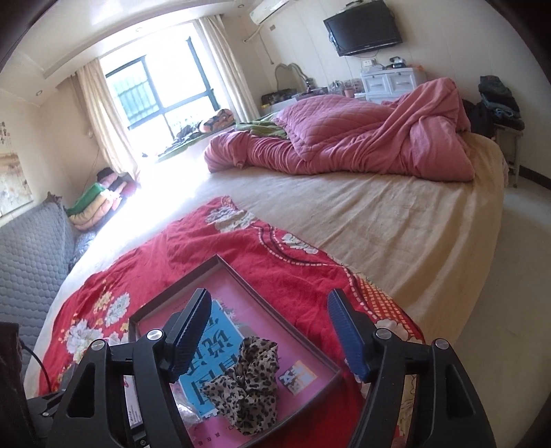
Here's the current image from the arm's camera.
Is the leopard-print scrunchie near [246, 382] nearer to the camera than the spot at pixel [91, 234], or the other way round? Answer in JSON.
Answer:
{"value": "leopard-print scrunchie near [246, 382]"}
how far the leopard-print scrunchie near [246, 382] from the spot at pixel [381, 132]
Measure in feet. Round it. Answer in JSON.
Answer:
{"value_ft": 2}
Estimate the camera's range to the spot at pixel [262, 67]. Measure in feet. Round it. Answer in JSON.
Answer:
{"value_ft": 9}
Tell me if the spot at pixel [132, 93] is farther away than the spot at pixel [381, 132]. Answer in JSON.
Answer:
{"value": true}
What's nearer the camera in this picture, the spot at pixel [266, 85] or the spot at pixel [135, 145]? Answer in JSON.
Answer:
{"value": "spot at pixel [135, 145]"}
